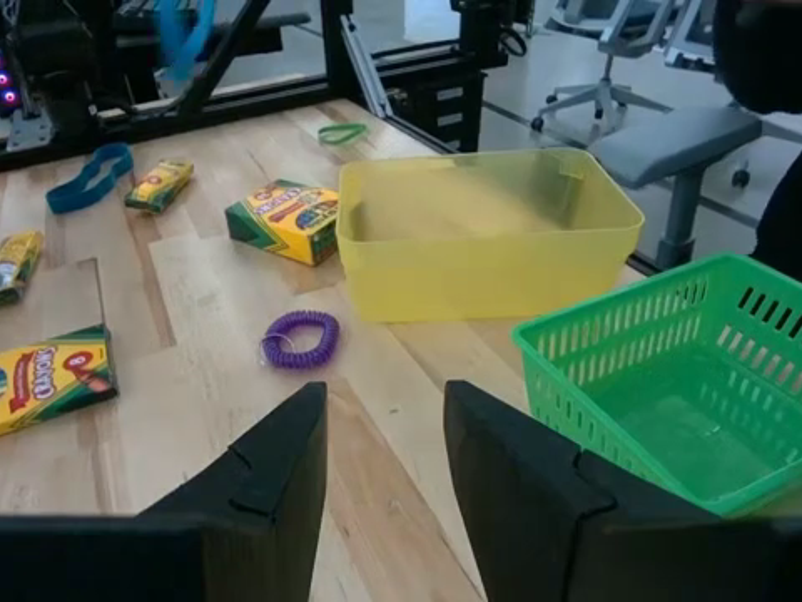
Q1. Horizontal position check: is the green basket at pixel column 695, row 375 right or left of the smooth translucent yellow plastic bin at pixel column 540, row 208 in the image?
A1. right

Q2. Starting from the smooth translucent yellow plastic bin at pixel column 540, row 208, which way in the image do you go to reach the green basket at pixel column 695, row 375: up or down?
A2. down

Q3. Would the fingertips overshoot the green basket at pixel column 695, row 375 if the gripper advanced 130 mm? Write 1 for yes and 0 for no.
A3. 0

